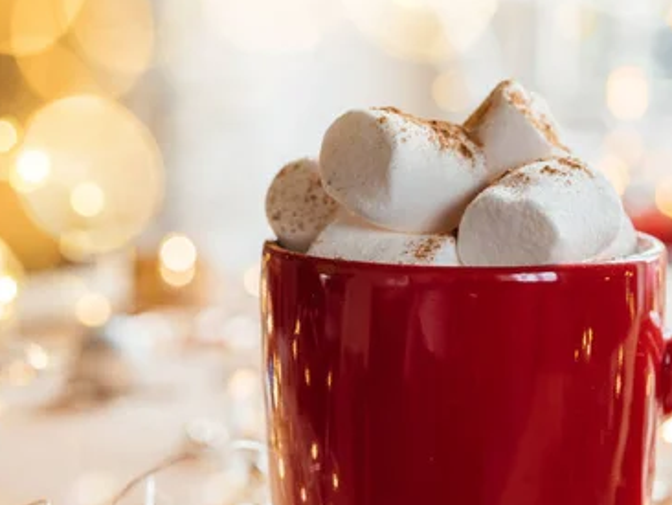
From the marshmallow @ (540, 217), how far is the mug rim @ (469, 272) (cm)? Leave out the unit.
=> 1.7
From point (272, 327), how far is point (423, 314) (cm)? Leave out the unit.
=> 3.8
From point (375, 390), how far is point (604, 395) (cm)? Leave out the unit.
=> 4.5
